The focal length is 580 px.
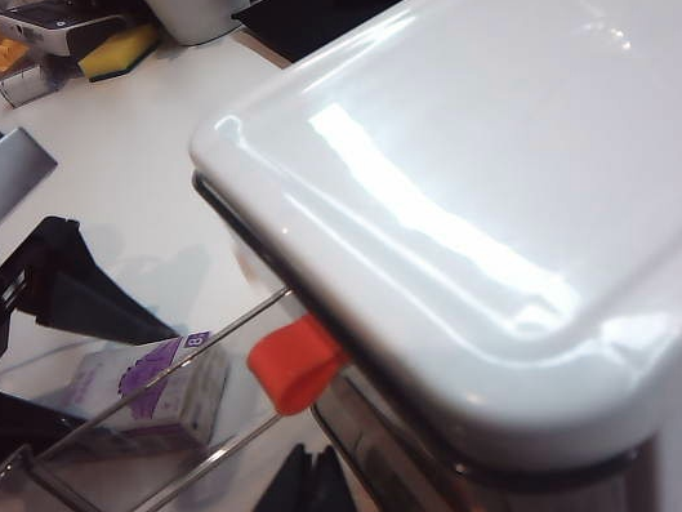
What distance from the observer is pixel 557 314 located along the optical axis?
71 millimetres

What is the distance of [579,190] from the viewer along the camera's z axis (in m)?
0.09

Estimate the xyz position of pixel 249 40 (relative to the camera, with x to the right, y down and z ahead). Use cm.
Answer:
(-11.6, -27.3, 74.5)

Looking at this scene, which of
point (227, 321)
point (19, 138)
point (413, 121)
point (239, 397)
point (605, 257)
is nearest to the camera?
point (605, 257)

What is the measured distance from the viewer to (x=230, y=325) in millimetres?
338

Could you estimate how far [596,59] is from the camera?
0.370 feet

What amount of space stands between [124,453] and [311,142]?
0.21 m

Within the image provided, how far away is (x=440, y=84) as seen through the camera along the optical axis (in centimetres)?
12.8

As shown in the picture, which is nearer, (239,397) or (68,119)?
(239,397)

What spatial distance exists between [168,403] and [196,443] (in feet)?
0.07

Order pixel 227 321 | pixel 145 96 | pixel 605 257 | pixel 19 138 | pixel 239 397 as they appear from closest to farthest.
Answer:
pixel 605 257
pixel 19 138
pixel 239 397
pixel 227 321
pixel 145 96

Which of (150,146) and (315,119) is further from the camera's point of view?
(150,146)

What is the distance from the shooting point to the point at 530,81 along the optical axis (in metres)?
0.12

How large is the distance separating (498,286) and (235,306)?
291 mm

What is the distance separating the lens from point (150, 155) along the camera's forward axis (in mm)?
574

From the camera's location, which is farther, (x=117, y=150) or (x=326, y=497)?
(x=117, y=150)

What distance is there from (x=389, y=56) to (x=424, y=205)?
6.8cm

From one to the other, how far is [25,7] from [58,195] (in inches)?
20.92

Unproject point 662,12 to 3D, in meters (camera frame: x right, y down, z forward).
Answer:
(0.067, -0.051, 0.118)

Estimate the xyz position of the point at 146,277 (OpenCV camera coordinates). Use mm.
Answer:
(-133, 15, 412)

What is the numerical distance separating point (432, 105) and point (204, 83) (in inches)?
23.88

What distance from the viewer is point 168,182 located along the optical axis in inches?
20.29

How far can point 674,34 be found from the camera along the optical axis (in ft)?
0.36
